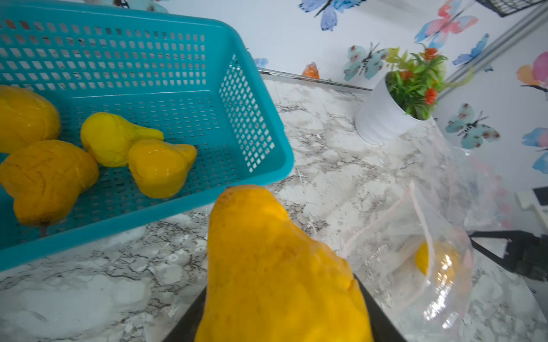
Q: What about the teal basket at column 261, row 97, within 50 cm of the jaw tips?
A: yes
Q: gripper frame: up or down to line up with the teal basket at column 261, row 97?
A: up
